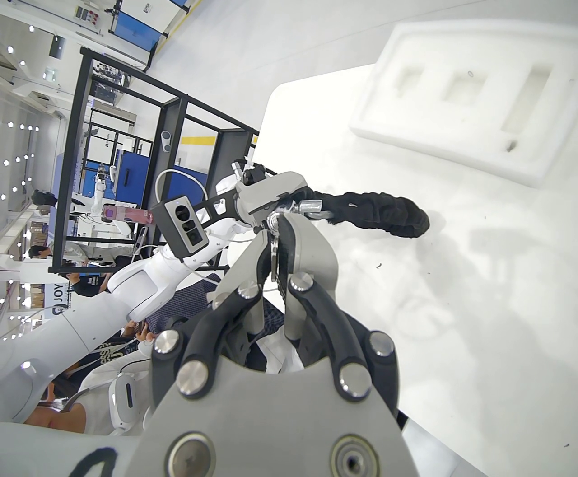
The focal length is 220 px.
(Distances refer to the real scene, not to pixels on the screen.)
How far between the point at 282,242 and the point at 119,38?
22.891 feet

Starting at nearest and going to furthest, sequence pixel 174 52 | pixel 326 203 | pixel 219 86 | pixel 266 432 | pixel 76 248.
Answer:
pixel 266 432 < pixel 326 203 < pixel 219 86 < pixel 76 248 < pixel 174 52

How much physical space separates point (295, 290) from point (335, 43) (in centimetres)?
166.3

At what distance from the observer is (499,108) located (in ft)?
0.874

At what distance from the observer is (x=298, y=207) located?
181 mm

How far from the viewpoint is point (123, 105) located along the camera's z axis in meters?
4.972

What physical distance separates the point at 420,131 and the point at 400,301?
286 mm

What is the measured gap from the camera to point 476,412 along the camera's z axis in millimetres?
268

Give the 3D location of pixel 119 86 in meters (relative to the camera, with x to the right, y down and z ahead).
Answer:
(-0.816, -0.724, 1.056)

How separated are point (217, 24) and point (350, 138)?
10.903 feet

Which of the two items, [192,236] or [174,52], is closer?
[192,236]

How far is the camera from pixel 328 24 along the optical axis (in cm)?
129.6

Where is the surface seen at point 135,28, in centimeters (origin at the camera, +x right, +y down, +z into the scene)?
(-299.4, -417.8, 417.5)

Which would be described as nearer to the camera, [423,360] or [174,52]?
[423,360]

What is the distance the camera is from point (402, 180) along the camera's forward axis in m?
0.381

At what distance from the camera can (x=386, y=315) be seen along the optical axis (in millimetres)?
376

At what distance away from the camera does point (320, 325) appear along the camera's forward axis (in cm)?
7.1
